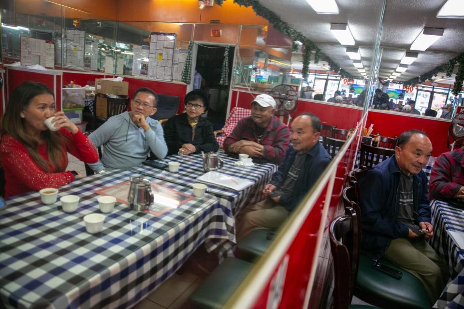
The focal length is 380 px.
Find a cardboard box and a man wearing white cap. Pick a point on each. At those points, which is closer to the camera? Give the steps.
Cardboard box: at (111, 87), depth ≈ 484.3 cm
Man wearing white cap: at (260, 133), depth ≈ 340.2 cm
Compare the depths: 340.2 < 484.3
Answer: man wearing white cap
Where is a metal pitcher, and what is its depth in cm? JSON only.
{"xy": [140, 193], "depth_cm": 194.7}
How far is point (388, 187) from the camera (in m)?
2.557
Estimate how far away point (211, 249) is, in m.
2.351
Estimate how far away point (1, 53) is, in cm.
276.2
